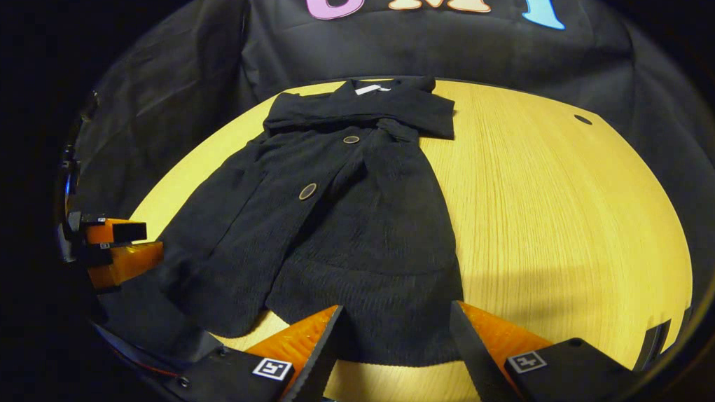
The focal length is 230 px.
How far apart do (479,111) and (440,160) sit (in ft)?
0.67

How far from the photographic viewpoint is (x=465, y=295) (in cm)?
12.8

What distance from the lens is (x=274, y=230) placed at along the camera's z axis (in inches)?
7.34

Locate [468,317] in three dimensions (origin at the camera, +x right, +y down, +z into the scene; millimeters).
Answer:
(59, 70, 98)

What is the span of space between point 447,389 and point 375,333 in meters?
0.06

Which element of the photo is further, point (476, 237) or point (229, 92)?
point (229, 92)

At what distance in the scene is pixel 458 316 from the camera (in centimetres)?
10.5

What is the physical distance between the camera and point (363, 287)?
0.14 m

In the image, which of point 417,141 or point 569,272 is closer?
point 569,272

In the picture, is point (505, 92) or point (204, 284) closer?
point (204, 284)

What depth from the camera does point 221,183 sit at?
271 mm

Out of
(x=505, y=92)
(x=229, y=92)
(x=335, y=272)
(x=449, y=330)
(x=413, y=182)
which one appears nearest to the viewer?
(x=449, y=330)

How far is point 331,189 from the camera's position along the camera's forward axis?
0.21 m

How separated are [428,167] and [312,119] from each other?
0.662 feet

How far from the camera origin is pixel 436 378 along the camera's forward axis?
0.09 m

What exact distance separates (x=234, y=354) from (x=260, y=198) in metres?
0.19

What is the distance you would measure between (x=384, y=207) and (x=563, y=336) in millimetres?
186

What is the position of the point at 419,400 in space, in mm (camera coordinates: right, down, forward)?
(31, 128, 79)

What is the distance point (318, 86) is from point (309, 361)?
29.42 inches

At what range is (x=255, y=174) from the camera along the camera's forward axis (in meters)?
0.27

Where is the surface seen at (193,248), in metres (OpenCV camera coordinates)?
(-0.178, 0.048, 0.195)

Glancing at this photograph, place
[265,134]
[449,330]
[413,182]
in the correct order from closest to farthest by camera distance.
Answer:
[449,330] → [413,182] → [265,134]

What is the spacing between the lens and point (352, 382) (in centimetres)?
9.7
